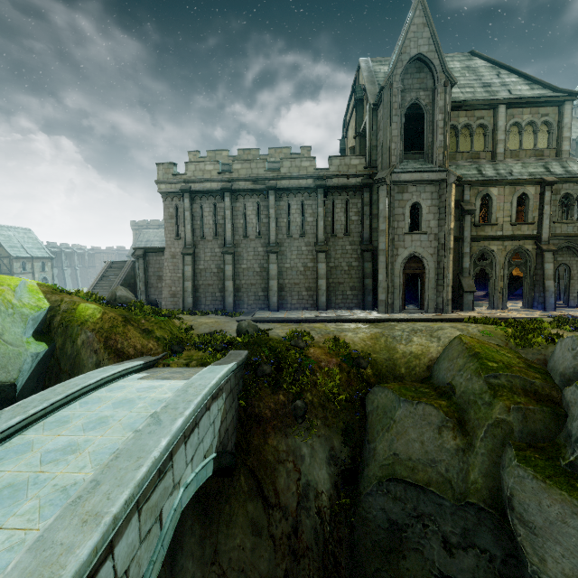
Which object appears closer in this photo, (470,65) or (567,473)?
(567,473)

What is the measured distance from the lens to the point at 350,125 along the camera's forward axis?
29516 millimetres

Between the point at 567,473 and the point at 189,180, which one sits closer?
the point at 567,473

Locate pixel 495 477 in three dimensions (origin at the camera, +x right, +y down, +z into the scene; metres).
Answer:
(5.29, 4.83, 7.41)

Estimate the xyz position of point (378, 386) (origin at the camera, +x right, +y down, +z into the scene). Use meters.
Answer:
(3.45, 3.77, 11.11)

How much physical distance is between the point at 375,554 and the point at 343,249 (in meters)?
16.3

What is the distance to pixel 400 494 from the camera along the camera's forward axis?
9.08m

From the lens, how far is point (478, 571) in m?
7.42

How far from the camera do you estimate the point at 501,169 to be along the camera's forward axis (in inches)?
753

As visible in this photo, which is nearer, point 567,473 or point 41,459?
point 41,459

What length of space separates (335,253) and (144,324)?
13521 millimetres

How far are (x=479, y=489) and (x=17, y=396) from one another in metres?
13.4

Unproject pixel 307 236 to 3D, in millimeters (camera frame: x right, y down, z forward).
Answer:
(1343, -3833, 20969)

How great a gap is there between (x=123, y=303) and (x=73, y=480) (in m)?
9.68

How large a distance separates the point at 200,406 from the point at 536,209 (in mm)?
23223

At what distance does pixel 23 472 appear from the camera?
178 inches

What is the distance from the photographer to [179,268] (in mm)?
21578

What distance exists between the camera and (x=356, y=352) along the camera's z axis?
1320 cm

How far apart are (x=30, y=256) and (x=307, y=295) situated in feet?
200

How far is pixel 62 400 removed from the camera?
253 inches

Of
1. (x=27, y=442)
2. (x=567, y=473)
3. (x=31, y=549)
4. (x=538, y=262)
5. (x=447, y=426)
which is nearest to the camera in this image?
(x=31, y=549)

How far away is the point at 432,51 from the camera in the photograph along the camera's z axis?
17.4 meters

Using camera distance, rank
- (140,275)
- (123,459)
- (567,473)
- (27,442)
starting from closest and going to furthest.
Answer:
(123,459) < (27,442) < (567,473) < (140,275)
